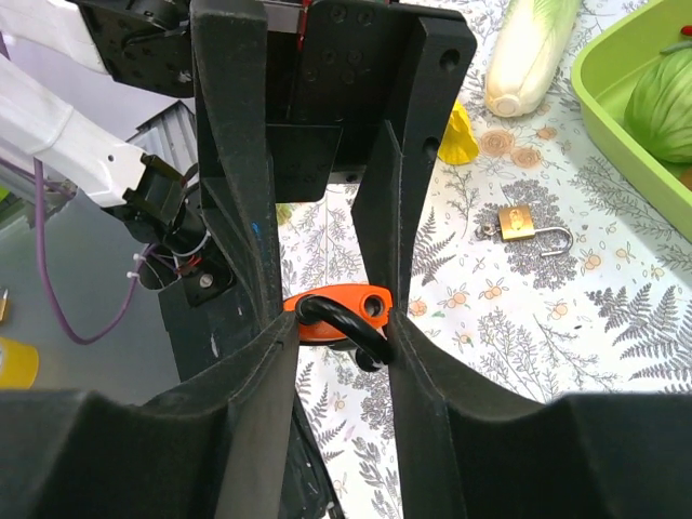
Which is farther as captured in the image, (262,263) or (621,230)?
(621,230)

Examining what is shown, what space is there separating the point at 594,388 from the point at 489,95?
0.325 m

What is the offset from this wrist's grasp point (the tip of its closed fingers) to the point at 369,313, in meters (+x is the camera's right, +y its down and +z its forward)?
(0.010, 0.000, 0.017)

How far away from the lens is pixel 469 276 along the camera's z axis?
44.1 centimetres

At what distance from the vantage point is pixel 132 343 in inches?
22.00

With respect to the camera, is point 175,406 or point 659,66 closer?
point 175,406

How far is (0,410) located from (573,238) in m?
0.462

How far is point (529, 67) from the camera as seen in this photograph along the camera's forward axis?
45.1 cm

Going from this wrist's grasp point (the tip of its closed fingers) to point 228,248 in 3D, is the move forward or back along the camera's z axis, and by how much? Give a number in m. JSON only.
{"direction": "forward", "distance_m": 0.040}

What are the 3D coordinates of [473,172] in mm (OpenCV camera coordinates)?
(147, -107, 492)

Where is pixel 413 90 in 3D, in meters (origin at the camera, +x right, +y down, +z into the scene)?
(0.025, -0.064, 0.155)

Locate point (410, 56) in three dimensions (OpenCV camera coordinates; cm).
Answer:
(2.4, -7.6, 15.6)

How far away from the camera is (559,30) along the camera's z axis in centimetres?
46.7

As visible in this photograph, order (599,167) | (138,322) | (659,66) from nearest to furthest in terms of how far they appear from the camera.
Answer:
1. (659,66)
2. (599,167)
3. (138,322)

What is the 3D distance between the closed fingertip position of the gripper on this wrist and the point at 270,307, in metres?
0.029

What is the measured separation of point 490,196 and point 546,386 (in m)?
0.209

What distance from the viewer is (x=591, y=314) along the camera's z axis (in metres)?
0.386

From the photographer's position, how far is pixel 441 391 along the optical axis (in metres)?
0.077

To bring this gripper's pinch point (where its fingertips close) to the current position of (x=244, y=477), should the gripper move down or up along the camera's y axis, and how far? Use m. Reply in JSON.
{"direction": "down", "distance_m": 0.017}

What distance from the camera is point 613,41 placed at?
420mm

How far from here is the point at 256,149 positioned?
0.483ft

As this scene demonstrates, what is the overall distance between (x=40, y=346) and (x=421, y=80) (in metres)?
0.690

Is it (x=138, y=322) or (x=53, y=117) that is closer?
(x=53, y=117)

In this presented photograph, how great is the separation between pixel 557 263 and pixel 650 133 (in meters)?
0.140

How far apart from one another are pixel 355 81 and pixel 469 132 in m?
0.339

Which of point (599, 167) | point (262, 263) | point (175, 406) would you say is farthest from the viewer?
point (599, 167)

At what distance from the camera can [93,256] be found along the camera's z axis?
26.06 inches
